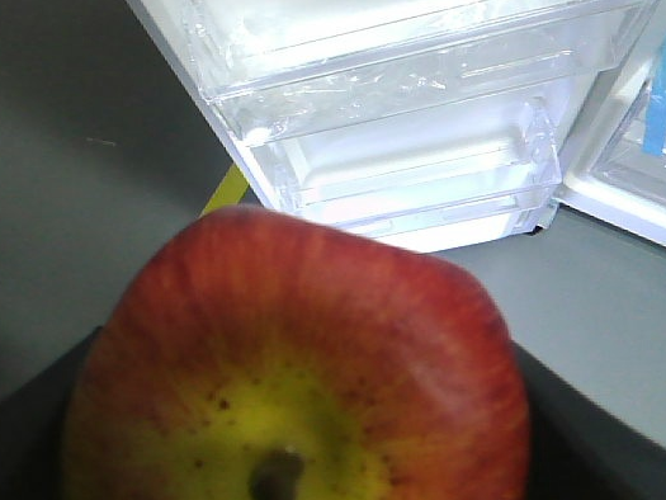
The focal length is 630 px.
### Is the gap between the camera and the spot at <589, 218> smaller than 300cm? (yes/no)
yes

### Range to the spot at <119, 53> (centimetres)?
approx. 137.1cm

### The spot at <343, 364> and the spot at <385, 140>: how much farther off is the second one (centimetres)?
approx. 60.2cm

